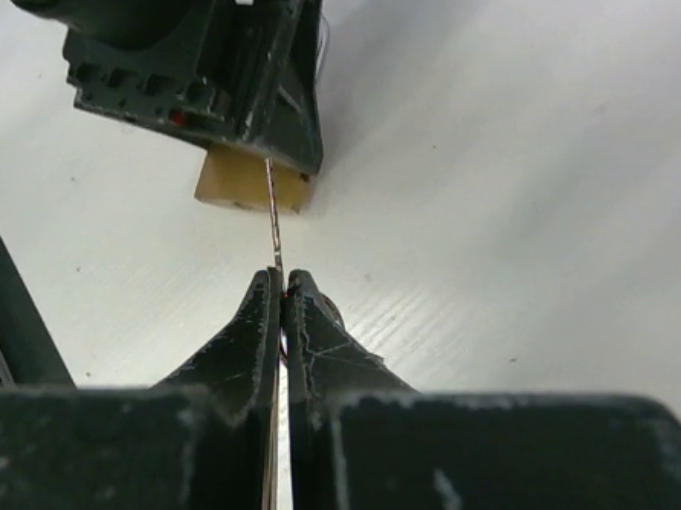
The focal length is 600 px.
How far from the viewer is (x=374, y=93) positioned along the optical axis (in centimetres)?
29.8

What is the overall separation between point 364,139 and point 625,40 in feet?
0.407

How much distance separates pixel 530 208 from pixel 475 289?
42 mm

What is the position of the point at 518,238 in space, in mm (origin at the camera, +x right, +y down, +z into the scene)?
(75, -7, 259)

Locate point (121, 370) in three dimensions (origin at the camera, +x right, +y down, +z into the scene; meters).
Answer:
(-0.111, 0.058, 0.298)

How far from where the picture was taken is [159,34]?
0.622 feet

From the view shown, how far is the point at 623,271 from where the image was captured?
244 mm

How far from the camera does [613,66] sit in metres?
0.267

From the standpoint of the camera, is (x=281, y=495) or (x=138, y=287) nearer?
(x=281, y=495)

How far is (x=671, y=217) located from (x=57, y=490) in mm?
259

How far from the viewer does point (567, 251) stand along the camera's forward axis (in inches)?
9.91

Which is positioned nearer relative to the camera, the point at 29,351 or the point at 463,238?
the point at 463,238

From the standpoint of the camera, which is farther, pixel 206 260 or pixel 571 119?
pixel 206 260

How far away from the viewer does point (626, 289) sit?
24.2cm

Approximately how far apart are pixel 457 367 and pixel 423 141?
0.344ft

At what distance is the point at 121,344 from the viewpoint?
30.2 centimetres

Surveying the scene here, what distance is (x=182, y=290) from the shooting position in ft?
0.984

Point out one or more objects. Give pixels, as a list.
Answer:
- key (272, 206)
